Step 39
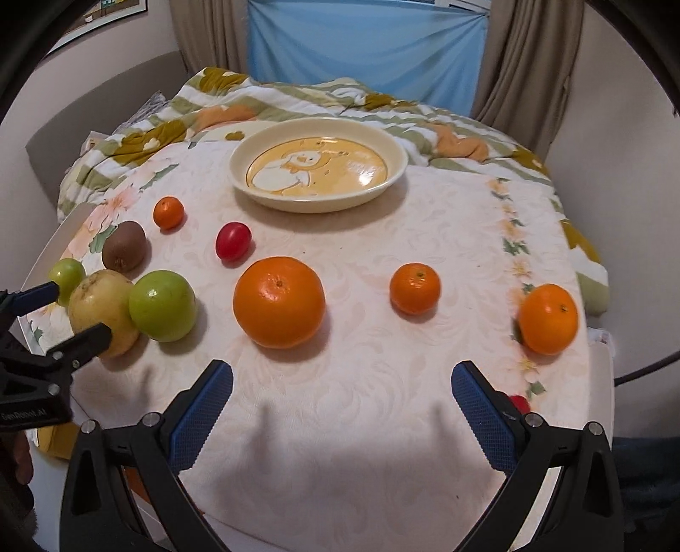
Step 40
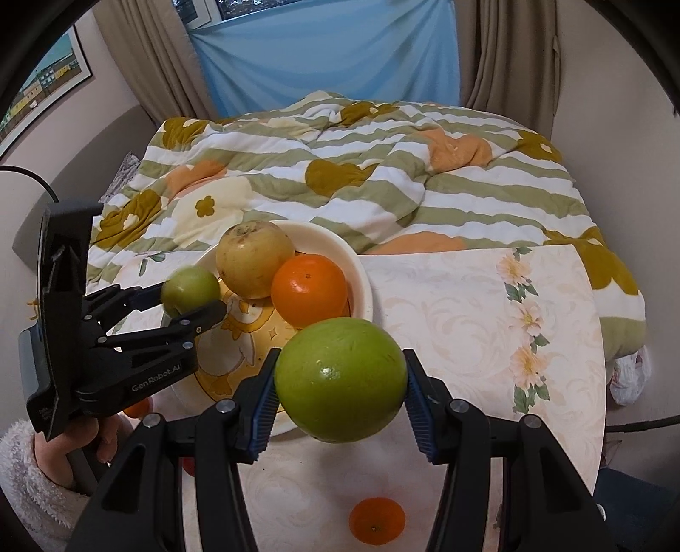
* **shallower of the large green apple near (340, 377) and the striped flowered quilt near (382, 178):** The large green apple
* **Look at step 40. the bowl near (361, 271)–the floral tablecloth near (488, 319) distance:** 12 centimetres
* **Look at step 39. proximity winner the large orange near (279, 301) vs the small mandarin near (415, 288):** The large orange
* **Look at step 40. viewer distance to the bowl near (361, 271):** 20 centimetres
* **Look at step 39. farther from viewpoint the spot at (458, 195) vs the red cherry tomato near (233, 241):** The spot at (458, 195)
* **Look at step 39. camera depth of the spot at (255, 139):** 28 centimetres
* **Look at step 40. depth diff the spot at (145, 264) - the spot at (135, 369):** 22 centimetres
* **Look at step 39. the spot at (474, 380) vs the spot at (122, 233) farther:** The spot at (122, 233)
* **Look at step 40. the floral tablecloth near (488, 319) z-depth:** 20 centimetres
